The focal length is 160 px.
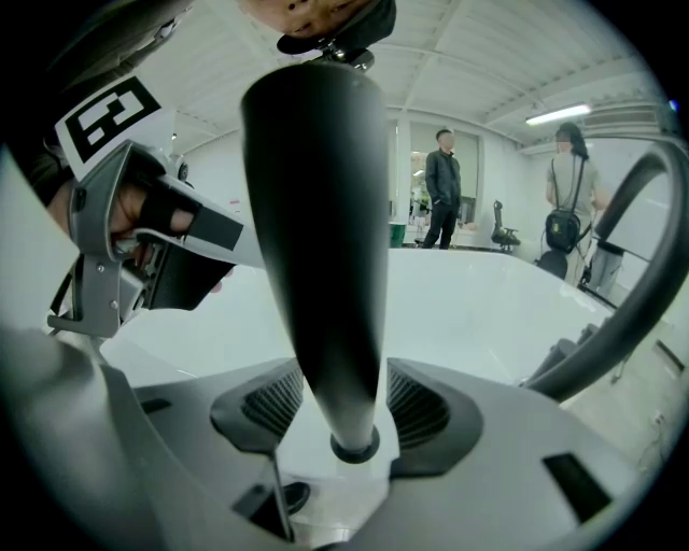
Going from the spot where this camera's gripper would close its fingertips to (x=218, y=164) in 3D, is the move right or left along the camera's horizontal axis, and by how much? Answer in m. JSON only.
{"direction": "left", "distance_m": 2.602}

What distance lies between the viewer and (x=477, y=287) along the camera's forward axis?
66.3 cm

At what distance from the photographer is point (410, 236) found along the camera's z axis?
295.2 cm

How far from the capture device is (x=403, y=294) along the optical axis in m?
0.700

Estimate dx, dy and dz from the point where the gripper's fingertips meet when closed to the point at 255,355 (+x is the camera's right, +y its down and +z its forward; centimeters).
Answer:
(-45.0, 34.5, 59.4)

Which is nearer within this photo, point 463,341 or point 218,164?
point 463,341

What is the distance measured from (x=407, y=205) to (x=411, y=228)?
455 mm

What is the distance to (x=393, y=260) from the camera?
0.679m

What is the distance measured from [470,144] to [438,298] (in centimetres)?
376.5

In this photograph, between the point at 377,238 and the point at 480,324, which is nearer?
the point at 377,238

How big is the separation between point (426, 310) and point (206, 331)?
1.171 meters

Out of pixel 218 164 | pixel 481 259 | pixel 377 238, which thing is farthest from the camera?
pixel 218 164

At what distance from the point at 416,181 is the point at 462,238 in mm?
1489

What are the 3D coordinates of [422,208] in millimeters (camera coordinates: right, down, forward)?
(1450, -1310, 2821)

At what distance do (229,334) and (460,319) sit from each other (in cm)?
117.9

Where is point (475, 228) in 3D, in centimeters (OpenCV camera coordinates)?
(265.8, -98.8, 277.9)

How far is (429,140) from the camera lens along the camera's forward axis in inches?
89.84

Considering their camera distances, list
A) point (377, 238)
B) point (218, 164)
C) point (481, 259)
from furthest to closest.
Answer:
point (218, 164), point (481, 259), point (377, 238)

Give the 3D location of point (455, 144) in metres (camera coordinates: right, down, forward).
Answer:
(2.116, -2.563, 2.275)

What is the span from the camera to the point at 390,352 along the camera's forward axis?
71.8 cm

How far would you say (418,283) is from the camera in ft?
2.254

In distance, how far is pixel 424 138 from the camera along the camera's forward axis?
2272mm

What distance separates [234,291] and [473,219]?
4112 millimetres

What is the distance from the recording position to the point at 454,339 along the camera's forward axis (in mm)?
704

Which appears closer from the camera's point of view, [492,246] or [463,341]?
[463,341]

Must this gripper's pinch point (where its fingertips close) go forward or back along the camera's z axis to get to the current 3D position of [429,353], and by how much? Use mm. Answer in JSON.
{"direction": "forward", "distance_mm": 585}

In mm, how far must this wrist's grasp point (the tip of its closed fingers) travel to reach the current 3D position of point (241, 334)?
847
